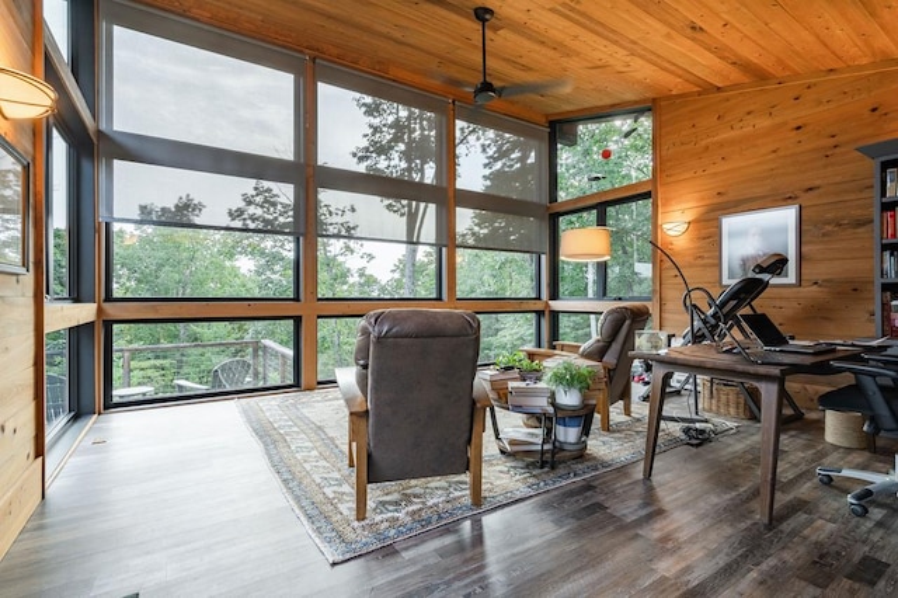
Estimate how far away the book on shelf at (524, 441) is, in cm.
276.6
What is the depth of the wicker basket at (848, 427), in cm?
303.9
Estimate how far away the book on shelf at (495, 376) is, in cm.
318.0
